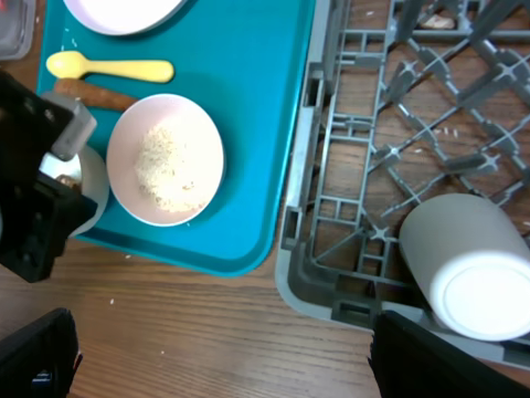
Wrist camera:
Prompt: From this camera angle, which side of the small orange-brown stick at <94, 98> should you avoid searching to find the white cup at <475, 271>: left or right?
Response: Left.

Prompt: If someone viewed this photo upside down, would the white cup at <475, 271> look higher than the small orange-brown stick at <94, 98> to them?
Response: Yes.

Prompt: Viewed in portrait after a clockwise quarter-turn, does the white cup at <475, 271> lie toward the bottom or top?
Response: Bottom.

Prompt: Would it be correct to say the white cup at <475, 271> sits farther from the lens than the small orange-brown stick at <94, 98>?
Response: No.

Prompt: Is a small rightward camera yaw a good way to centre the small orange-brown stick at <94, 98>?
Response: No.

